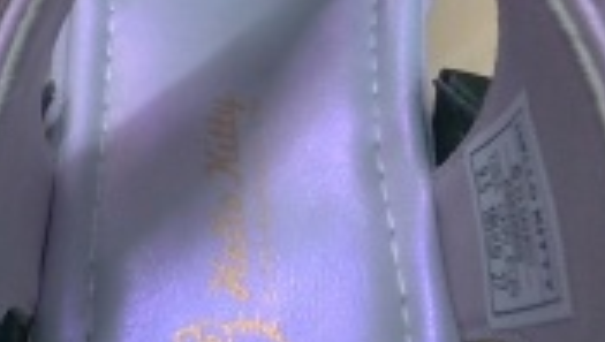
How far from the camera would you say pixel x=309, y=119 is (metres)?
Somewhere near 0.092 m.
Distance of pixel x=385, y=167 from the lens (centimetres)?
I'd estimate 9.0 cm.
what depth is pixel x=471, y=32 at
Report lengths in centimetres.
22.4 cm from the camera.
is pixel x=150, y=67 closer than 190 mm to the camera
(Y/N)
Y.
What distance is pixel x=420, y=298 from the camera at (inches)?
I'd estimate 3.3 in.
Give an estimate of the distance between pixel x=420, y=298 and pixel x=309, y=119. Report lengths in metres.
Around 0.024 m.
